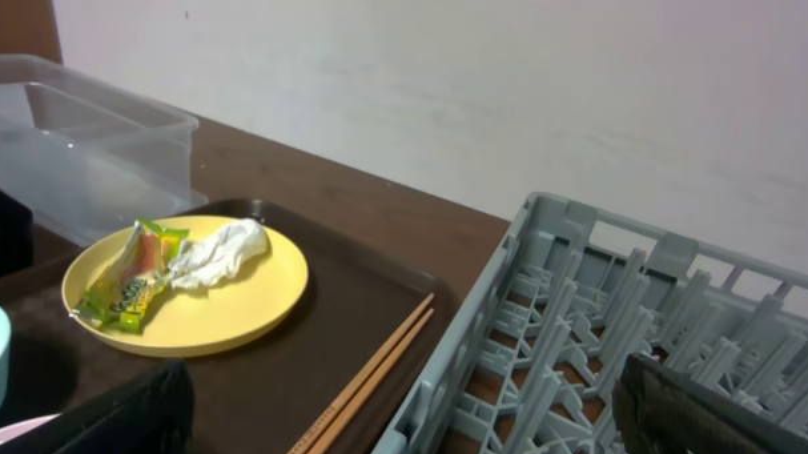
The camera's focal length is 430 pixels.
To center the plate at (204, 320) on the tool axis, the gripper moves 151 mm left and 126 mm down.
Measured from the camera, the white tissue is 378 mm away.
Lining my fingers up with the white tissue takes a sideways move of 164 mm left.
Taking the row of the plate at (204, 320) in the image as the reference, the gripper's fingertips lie below it.
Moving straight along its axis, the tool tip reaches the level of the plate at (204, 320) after 204 mm.
